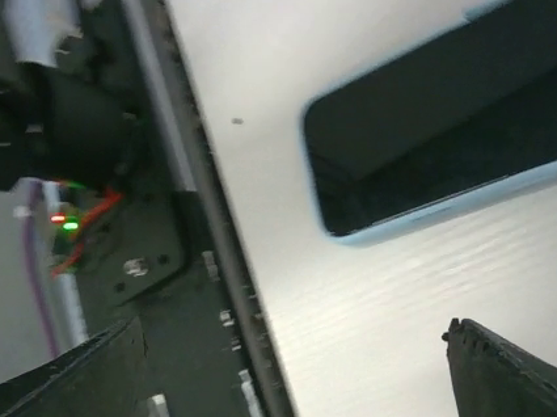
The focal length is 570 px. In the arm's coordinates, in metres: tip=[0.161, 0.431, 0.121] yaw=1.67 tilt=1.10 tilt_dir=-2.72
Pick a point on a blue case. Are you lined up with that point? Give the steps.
Blue case: at (522, 182)
Where the gripper would land if lowered vertically: (434, 332)
Gap right in the picture ≈ 0.041 m
Gap up in the picture ≈ 0.057 m
Picture right, in the arm's axes = (cos(yaw), sin(yaw)) = (cos(1.67), sin(1.67)) = (-0.099, 0.995)
Picture up, in the arm's axes = (-sin(yaw), cos(yaw)) = (-0.995, -0.099)
Move = gap right × picture right + gap up × picture up = 0.041 × (-0.099, 0.995) + 0.057 × (-0.995, -0.099) = (-0.061, 0.035) m
New position = tip + move = (0.161, 0.431) + (-0.061, 0.035) = (0.100, 0.466) m
Distance to move = √((-0.061)² + 0.035²) = 0.070 m
Lined up (within 0.02 m)? 0.070 ≥ 0.02, so no
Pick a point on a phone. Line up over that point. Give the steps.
Phone: at (541, 91)
Where the gripper would land if lowered vertically: (434, 332)
Gap right in the picture ≈ 0.050 m
Gap up in the picture ≈ 0.090 m
Picture right, in the arm's axes = (cos(yaw), sin(yaw)) = (cos(1.67), sin(1.67)) = (-0.099, 0.995)
Picture up, in the arm's axes = (-sin(yaw), cos(yaw)) = (-0.995, -0.099)
Move = gap right × picture right + gap up × picture up = 0.050 × (-0.099, 0.995) + 0.090 × (-0.995, -0.099) = (-0.094, 0.041) m
New position = tip + move = (0.161, 0.431) + (-0.094, 0.041) = (0.067, 0.472) m
Distance to move = √((-0.094)² + 0.041²) = 0.103 m
Already lined up (within 0.02 m)? 0.103 ≥ 0.02, so no
